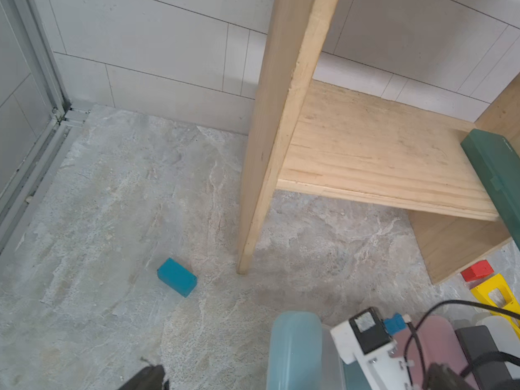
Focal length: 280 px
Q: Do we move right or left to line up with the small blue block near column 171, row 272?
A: left
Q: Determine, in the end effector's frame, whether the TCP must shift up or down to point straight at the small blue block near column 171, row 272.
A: down
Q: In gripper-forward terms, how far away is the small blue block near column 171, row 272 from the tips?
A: roughly 0.255m
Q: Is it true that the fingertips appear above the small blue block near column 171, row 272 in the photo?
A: no
